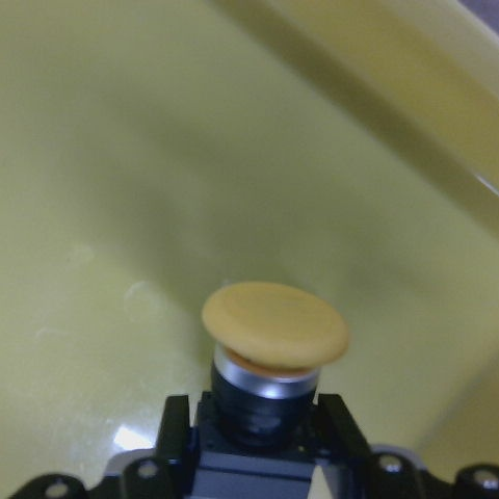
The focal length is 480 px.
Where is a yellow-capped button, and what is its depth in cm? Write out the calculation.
Position in the image: (279, 326)
Endpoints: (204, 306), (347, 345)
Size in pixels = sqrt((347 - 204)^2 + (345 - 306)^2) = 148 px
Actual size: about 4.0 cm
Depth = focal length * actual size / size in pixels = 480 * 4.0 / 148 = 13.0 cm
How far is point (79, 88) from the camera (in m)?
0.173
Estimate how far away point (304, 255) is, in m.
0.176
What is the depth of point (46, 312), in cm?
18.3
